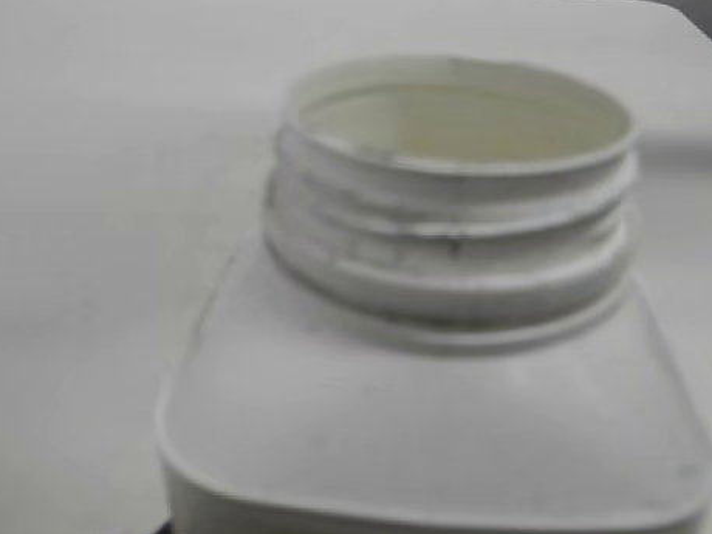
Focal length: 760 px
### How far is it from the surface at (25,232) over to the surface at (2,82)? Report lengths in inches. Answer in JSON.
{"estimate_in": 5.9}

### The surface at (2,82) is how far from the camera? Report lengths in inches. Answer in JSON.
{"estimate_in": 15.1}

### Please identify which of the surface at (25,232) and the surface at (647,98) is nearest the camera. Answer in JSON.
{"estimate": "surface at (25,232)"}

### Next, the distance between the surface at (324,22) and the surface at (30,191). Report lengths in inches. Answer in JSON.
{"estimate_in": 10.5}

### What depth would a depth sensor at the camera report for the surface at (30,191)? Report lengths in inches. Answer in JSON.
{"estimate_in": 11.6}

